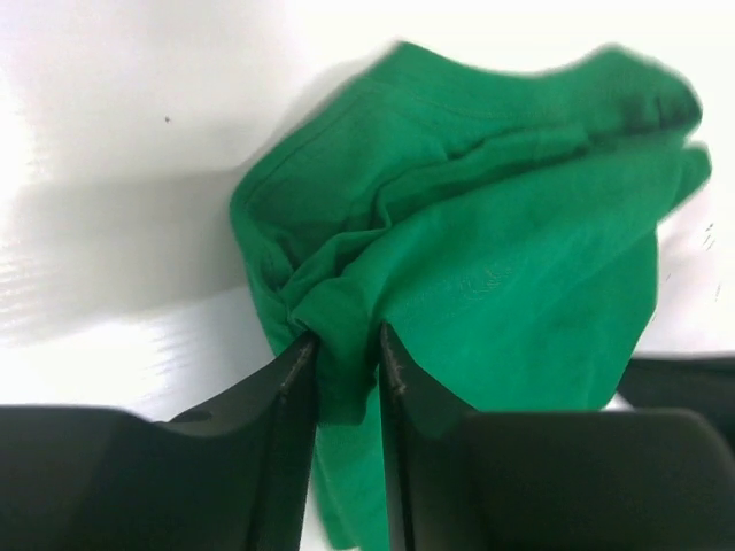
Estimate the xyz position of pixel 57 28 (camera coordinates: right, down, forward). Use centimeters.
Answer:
(-7.7, -6.3, 11.1)

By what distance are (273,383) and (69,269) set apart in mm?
81

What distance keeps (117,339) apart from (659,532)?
15.3cm

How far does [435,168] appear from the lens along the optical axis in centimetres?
18.3

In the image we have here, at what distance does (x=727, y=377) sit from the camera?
237 mm

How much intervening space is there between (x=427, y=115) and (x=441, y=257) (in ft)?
0.187

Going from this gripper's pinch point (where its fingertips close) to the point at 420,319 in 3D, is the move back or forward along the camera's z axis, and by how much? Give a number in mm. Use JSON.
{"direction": "forward", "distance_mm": 29}

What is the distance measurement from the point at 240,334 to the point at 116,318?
0.139 feet

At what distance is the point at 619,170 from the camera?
22.4cm

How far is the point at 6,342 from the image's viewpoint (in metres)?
0.128

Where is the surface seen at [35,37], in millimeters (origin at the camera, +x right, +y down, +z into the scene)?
(-81, -59, 109)

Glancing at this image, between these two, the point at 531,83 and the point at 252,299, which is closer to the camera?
the point at 252,299

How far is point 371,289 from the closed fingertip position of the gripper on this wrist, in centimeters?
1.5

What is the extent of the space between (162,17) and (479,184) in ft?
0.438

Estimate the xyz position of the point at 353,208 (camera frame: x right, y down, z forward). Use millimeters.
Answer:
(-5, -27, 168)

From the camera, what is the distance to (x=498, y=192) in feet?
0.619

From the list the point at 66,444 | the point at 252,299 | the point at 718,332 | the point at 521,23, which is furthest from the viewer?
the point at 718,332

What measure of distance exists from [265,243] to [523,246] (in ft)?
0.357

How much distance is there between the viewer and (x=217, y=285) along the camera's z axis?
15.6 cm

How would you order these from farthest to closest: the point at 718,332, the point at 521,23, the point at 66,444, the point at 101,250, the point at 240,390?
the point at 718,332 > the point at 521,23 > the point at 101,250 > the point at 240,390 > the point at 66,444

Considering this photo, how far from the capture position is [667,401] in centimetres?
25.0

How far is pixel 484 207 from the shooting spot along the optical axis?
7.27 inches

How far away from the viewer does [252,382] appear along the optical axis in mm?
94

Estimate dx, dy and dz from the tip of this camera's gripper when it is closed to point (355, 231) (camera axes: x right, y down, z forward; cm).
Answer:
(0.2, -3.5, 2.0)

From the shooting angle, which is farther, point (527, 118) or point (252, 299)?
point (527, 118)

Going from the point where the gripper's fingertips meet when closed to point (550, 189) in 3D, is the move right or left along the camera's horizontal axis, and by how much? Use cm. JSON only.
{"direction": "right", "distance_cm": 8.8}

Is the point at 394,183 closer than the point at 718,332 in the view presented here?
Yes
